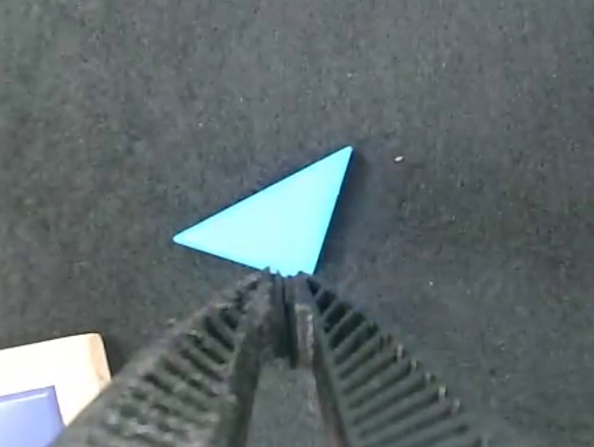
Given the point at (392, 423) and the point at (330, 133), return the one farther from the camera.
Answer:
the point at (330, 133)
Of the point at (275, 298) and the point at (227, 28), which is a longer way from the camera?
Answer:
the point at (227, 28)
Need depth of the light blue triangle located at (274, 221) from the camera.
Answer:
15.3 centimeters
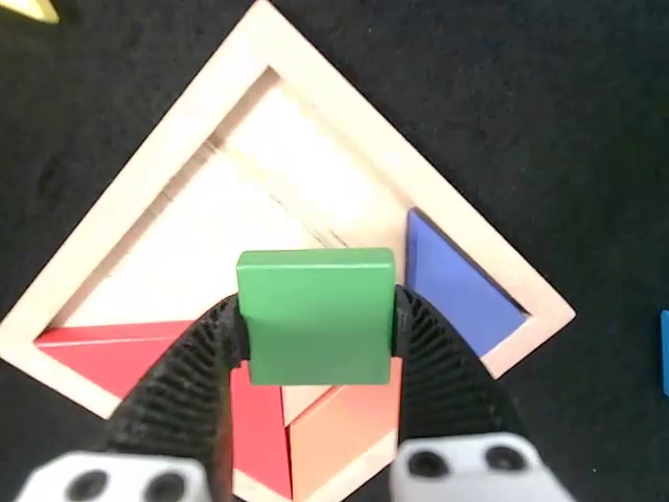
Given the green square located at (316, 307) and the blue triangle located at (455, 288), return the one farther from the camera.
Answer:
the blue triangle
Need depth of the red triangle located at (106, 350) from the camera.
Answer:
13.9 centimeters
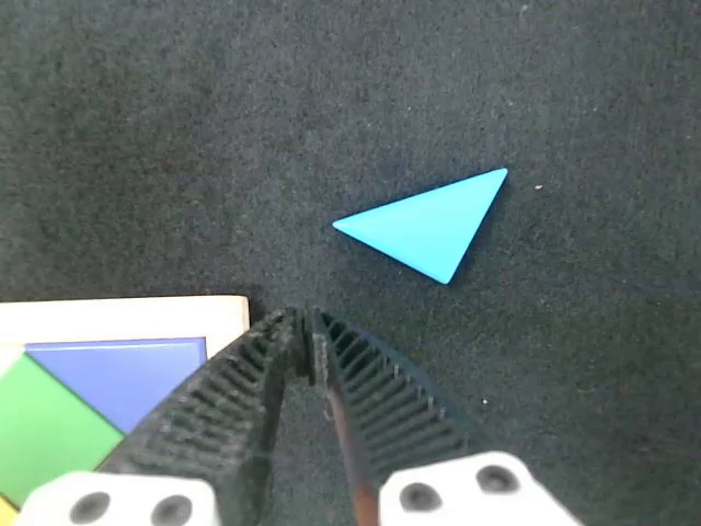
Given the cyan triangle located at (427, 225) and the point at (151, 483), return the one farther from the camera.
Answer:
the cyan triangle located at (427, 225)
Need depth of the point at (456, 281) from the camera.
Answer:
14.1 centimeters
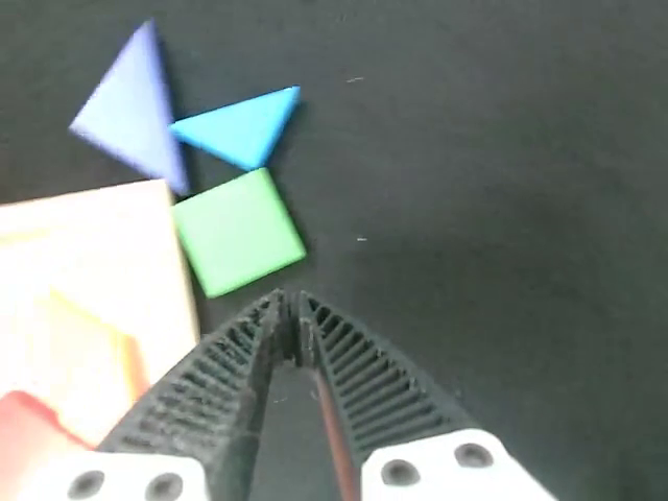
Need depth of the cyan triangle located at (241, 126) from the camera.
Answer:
17.7 centimeters
